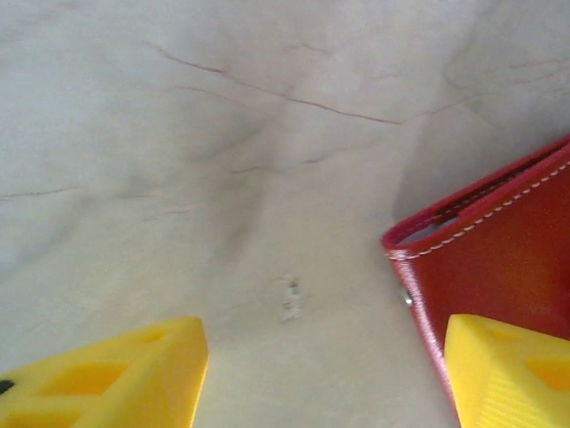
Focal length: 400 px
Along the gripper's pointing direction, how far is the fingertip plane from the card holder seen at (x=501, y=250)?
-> 1.6 centimetres
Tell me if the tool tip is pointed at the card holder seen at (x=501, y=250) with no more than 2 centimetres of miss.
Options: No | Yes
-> No
